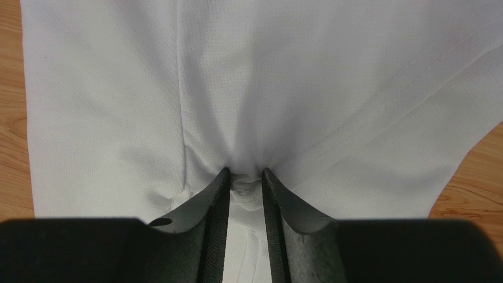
How far left or right should I steer the arm to line up with the white cloth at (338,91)?
0.046 meters right
What advance is still needed to bring the fingertips level with the white cloth?
0.019 meters
